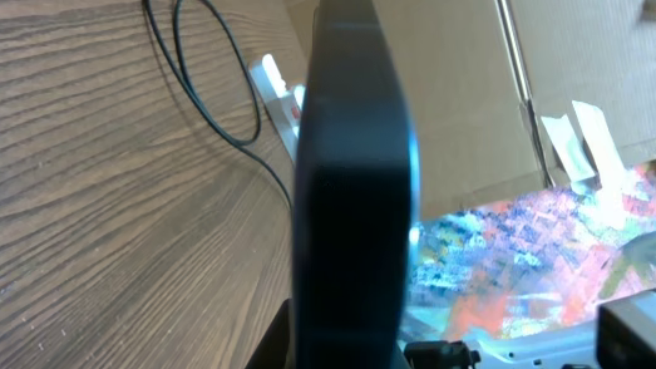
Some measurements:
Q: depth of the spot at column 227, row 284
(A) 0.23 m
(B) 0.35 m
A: B
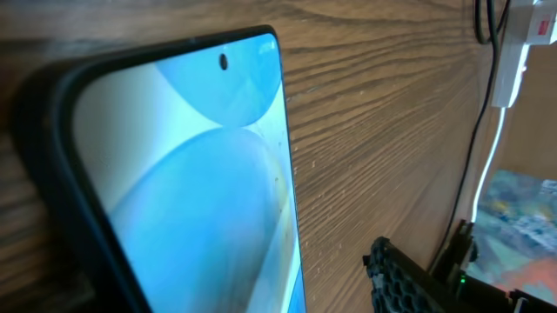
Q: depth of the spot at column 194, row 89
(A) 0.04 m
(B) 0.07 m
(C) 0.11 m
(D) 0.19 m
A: B
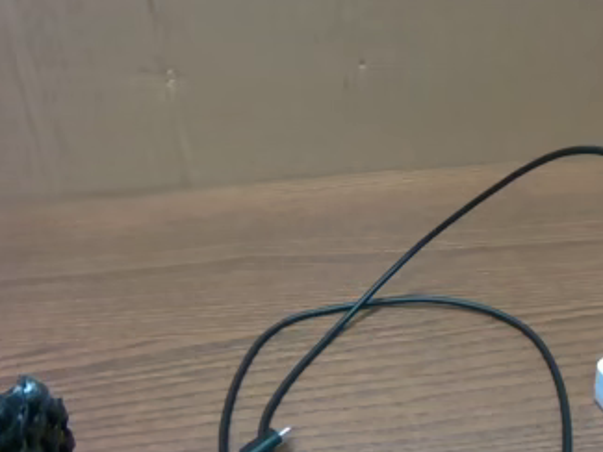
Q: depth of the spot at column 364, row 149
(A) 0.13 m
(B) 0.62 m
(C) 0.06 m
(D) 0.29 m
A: B
